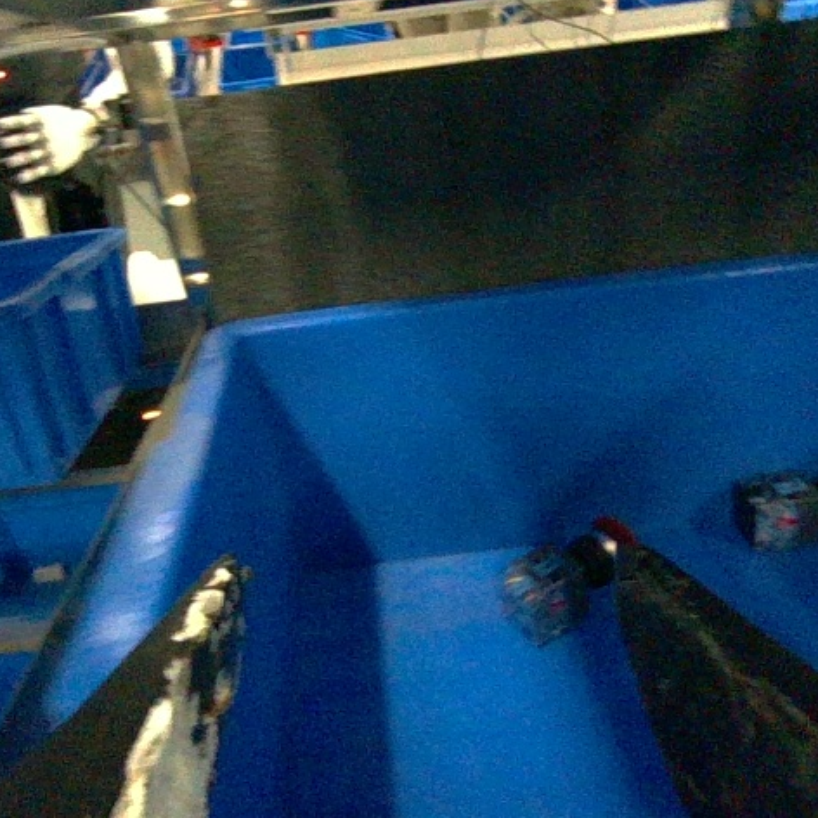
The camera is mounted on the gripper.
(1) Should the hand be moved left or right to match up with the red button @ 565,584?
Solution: right
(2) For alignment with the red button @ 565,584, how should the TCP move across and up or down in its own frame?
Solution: 9.3 centimeters right, 19.0 centimeters down
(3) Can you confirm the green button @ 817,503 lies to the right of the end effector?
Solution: yes
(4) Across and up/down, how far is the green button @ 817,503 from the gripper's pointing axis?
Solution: 24.5 centimeters right, 17.4 centimeters down
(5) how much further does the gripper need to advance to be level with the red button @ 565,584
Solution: approximately 19.2 centimeters
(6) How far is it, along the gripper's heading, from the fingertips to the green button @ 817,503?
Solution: approximately 23.8 centimeters
